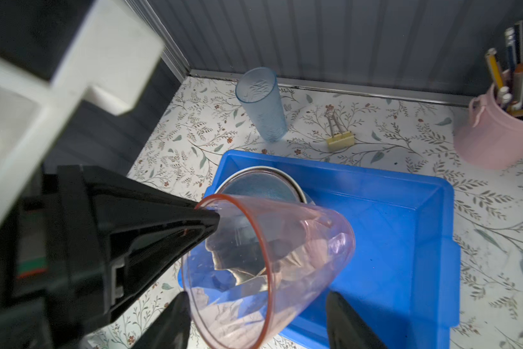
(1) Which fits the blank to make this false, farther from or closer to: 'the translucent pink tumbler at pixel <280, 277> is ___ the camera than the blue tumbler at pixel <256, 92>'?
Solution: Farther from.
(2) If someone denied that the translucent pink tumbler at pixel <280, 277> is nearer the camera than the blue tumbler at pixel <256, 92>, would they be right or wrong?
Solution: Wrong.
